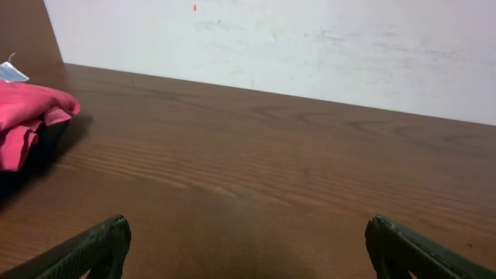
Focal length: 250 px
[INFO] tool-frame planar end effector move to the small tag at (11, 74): left 33.1 centimetres, up 0.1 centimetres
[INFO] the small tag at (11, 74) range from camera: 34.6 centimetres
